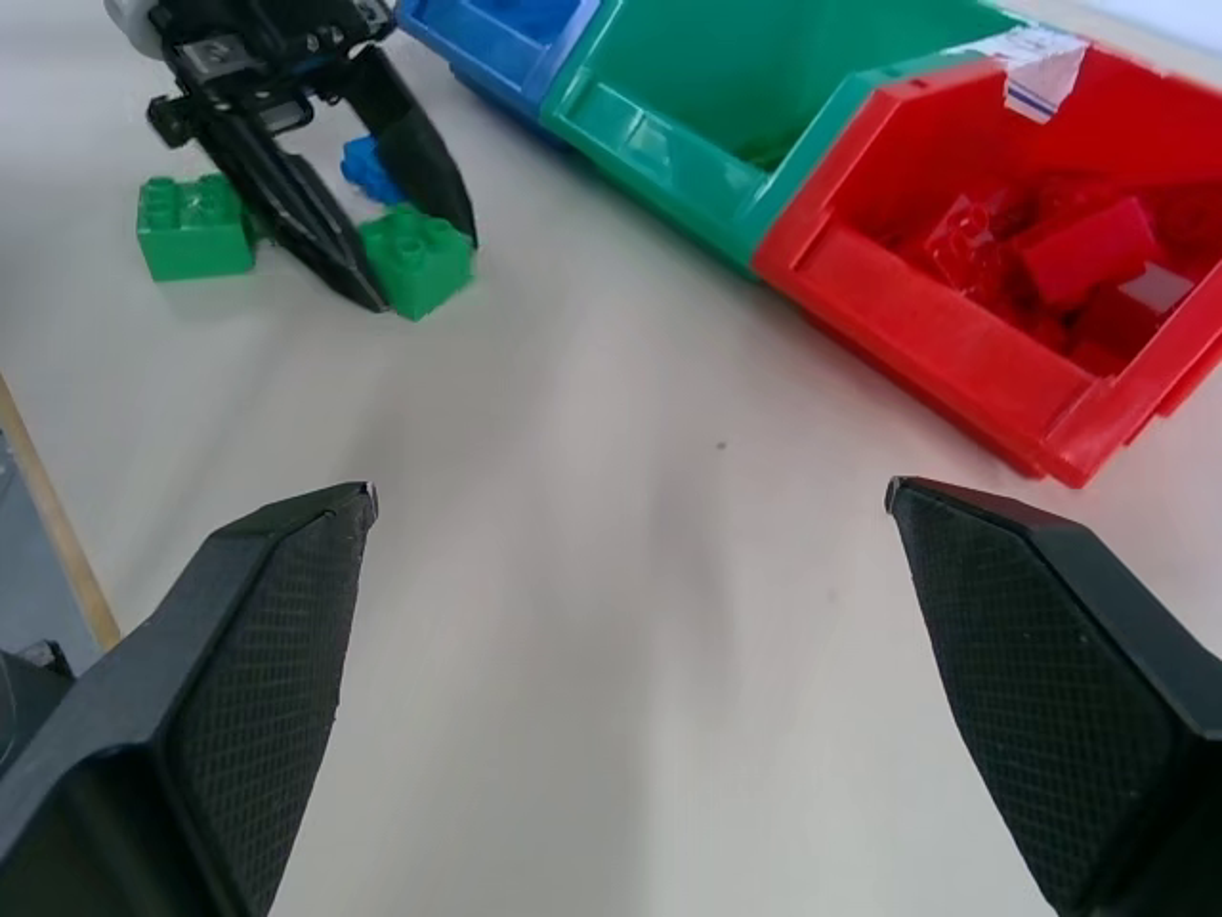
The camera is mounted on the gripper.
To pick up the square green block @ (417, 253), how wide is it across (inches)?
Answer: The square green block @ (417, 253): about 1.3in.
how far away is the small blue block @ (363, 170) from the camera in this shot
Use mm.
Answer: Looks like 290mm.
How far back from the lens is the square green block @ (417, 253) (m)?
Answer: Estimated at 0.241m.
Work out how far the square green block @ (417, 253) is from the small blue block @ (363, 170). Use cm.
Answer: Roughly 7.4cm.
